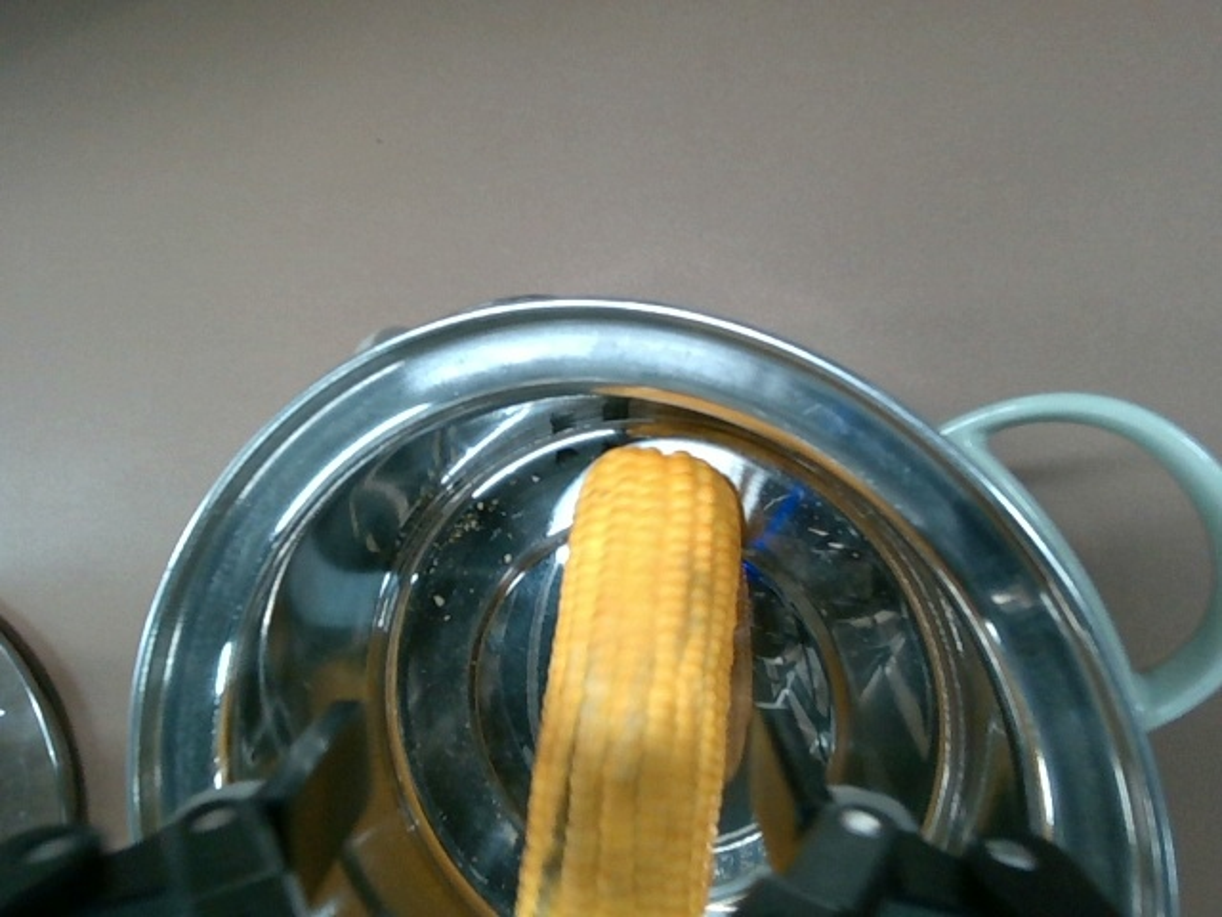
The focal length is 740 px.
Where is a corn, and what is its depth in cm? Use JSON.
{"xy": [631, 755], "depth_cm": 16.9}
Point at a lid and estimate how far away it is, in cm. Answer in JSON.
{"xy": [371, 558], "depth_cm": 21.0}
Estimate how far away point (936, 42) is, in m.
0.270
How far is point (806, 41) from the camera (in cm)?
28.2
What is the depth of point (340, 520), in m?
0.193
